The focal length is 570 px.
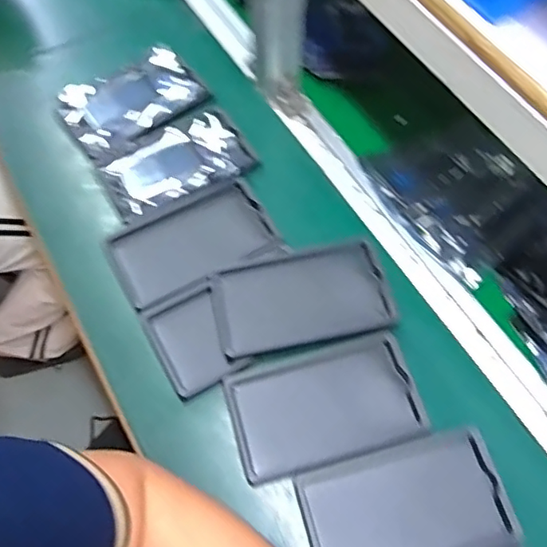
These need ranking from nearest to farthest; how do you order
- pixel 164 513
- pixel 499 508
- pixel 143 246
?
pixel 164 513 → pixel 499 508 → pixel 143 246

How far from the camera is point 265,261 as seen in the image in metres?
0.54

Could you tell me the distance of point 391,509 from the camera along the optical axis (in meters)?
0.46

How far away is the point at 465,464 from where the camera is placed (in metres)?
0.46

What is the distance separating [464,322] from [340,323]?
12.7 centimetres

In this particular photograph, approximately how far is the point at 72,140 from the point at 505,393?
1.714ft

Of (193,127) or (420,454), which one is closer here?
(420,454)

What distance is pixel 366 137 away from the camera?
0.64 metres

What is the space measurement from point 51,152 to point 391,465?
0.49 meters

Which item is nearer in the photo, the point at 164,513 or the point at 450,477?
the point at 164,513

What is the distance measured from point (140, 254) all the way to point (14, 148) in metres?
0.24

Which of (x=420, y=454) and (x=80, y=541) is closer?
(x=80, y=541)

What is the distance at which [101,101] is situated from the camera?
2.137 feet

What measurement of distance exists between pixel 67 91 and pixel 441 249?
44.6cm

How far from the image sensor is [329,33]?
2.172ft

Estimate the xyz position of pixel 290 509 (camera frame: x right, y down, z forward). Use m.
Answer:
(0.014, 0.190, 0.455)

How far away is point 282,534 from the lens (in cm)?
44.7

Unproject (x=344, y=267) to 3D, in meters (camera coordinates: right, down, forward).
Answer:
(0.067, -0.006, 0.535)

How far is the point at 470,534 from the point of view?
44.2 centimetres

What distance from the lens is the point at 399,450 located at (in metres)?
0.47

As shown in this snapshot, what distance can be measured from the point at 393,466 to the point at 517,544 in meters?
0.10

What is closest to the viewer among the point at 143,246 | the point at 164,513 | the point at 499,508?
the point at 164,513

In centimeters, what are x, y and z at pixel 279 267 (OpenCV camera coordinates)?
(0.6, -0.6, 54.0)
